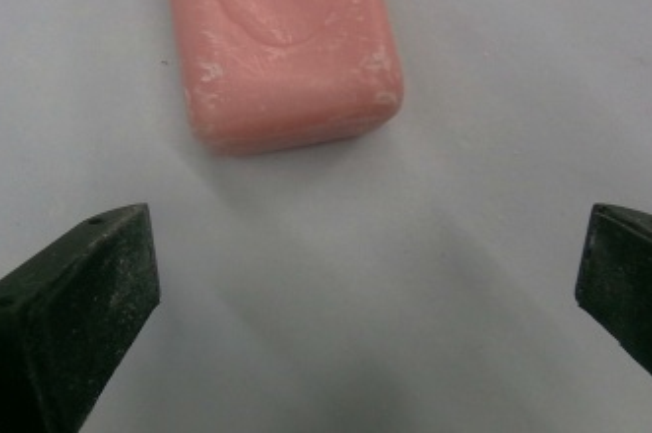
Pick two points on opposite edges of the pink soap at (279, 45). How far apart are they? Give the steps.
True span: about 4.8 cm
Edges: (181, 62), (389, 27)
Span in the image = sqrt((389 - 181)^2 + (62 - 27)^2) = 211 px
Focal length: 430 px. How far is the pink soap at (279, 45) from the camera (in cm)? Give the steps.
Depth = focal length * true span / span in the image = 430 * 4.8 / 211 = 9.8 cm
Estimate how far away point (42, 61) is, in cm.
11.8
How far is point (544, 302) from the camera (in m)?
0.121
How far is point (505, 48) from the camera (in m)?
0.131
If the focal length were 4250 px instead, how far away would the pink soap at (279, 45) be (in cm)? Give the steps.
Depth = focal length * true span / span in the image = 4250 * 4.8 / 211 = 96.7 cm
